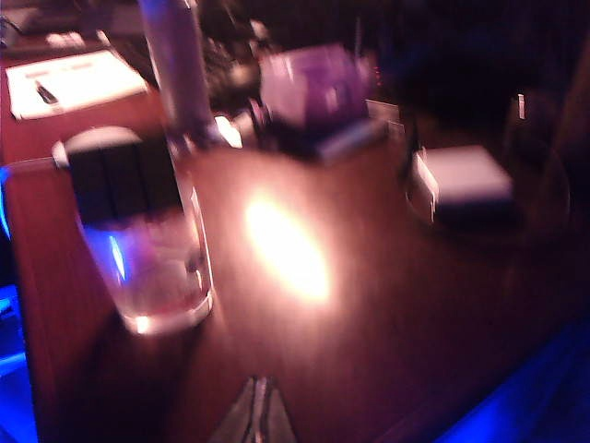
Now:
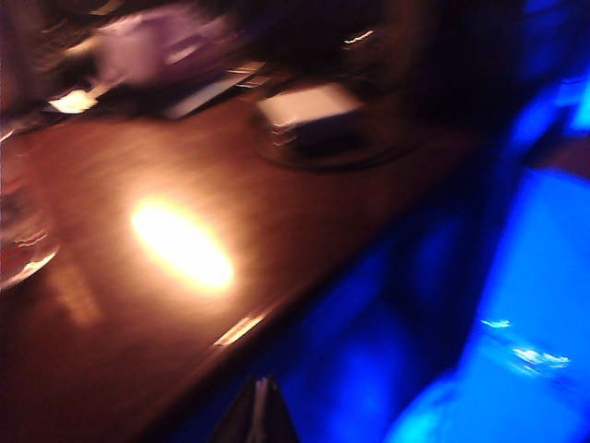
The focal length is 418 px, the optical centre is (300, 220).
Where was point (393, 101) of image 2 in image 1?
[553, 174]
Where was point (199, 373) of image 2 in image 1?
out of view
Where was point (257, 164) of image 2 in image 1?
[401, 227]
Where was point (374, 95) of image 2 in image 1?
[530, 161]
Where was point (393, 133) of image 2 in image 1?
[552, 213]
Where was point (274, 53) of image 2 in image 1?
[419, 96]
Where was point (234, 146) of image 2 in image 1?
[377, 201]
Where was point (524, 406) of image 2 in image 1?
out of view
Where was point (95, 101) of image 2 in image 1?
[247, 131]
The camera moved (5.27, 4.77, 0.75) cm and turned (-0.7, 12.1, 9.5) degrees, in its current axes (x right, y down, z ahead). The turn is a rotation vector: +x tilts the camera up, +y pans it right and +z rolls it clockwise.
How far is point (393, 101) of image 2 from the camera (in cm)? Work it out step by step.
Same point in image 1: (553, 174)
Lens distortion: small
Without the rotation = (553, 174) rotated by (0.7, -12.1, -9.5) degrees = (435, 143)
Parallax in x = 435 - 393 = 42 px
Pixels from centre = 435 - 300 = 135 px
Depth = (focal length * move right - pixels from centre * move ahead) / parallax = (418 * 5.27 - 135 * 0.75) / 42 = (2202.86 - 101.25) / 42 = 2101.61 / 42 = 50.0 cm
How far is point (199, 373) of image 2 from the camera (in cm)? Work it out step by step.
Same point in image 1: out of view, so can't triangulate
Depth by eye ≈ 22.4 cm
